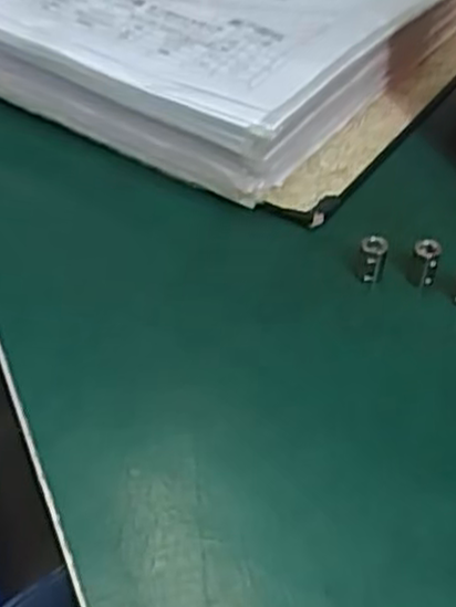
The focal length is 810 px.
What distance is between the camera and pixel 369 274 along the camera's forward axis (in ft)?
0.996

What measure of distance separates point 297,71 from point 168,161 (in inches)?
2.49

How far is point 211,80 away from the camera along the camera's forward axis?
13.44 inches

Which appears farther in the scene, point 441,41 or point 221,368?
point 441,41

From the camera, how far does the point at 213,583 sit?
21.1 cm

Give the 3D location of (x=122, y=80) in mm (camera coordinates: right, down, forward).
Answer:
(-43, -90, 346)

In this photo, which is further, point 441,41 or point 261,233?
point 441,41

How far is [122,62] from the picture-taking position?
1.160ft

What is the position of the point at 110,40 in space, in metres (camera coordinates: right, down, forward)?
(-0.050, -0.111, 0.364)

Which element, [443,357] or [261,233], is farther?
[261,233]

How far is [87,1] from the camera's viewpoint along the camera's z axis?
389 mm

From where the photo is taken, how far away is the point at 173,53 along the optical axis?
35.8 cm

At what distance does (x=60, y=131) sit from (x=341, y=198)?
0.130m

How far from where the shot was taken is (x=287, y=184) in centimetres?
33.8

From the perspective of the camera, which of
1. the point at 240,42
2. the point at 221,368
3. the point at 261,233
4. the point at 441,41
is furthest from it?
the point at 441,41

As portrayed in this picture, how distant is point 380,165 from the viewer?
358mm

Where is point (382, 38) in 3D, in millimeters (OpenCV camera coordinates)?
(70, -118, 377)

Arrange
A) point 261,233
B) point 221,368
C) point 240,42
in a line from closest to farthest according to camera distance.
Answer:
point 221,368
point 261,233
point 240,42

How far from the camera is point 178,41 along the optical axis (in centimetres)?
36.6

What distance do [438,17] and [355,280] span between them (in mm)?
189

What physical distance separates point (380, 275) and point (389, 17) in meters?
0.145

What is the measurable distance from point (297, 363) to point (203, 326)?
0.039 m

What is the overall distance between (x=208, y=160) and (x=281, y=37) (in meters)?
0.074
